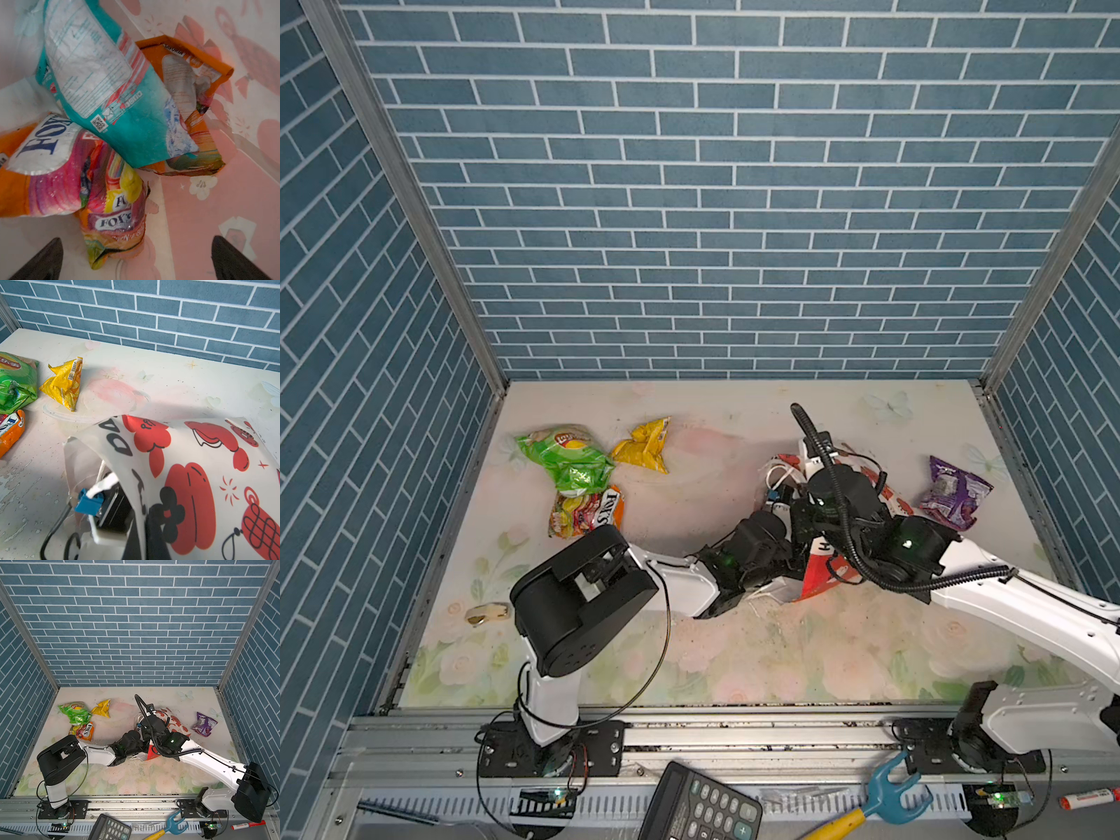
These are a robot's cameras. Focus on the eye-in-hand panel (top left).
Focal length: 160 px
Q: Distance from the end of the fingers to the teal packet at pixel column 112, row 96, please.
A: Approximately 9.3cm.
